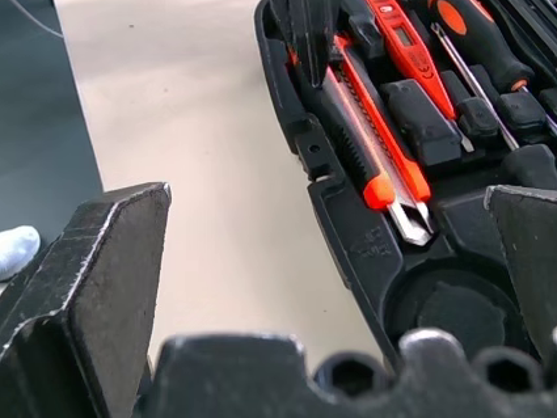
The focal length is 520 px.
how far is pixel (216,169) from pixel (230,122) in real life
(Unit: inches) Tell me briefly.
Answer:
That's roughly 1.2 inches.
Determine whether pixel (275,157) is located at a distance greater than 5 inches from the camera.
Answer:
yes
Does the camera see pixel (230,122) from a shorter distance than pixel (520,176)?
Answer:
no
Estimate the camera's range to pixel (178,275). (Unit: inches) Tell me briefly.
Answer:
I'd say 8.4 inches.
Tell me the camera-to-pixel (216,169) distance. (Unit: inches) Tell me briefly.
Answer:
Roughly 9.6 inches.
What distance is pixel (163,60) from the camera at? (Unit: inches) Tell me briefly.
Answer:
About 11.5 inches from the camera.
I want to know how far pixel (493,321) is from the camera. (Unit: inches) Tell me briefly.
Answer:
7.3 inches from the camera.
